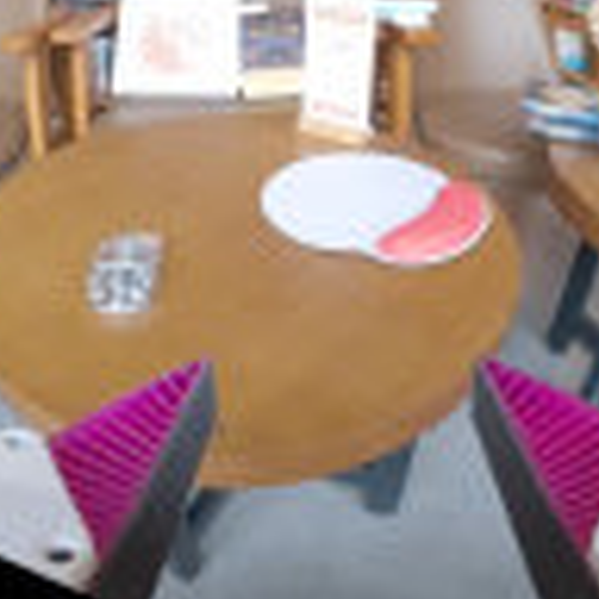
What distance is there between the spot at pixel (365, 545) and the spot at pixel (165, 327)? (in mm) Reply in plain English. The direct distance between the spot at pixel (365, 545) and the spot at pixel (165, 327) works out to 572 millimeters.
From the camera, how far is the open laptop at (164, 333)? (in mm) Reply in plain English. There isn't an open laptop in this view.
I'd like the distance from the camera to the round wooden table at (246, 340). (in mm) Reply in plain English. Measured from the camera, the round wooden table at (246, 340) is 428 millimeters away.
